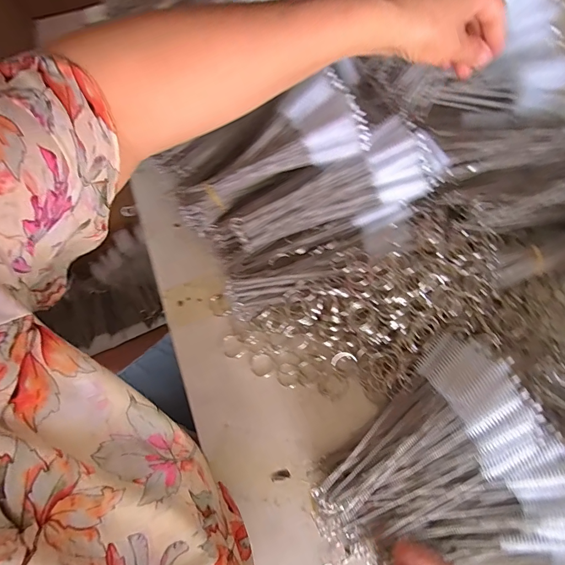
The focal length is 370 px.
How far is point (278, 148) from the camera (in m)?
0.36
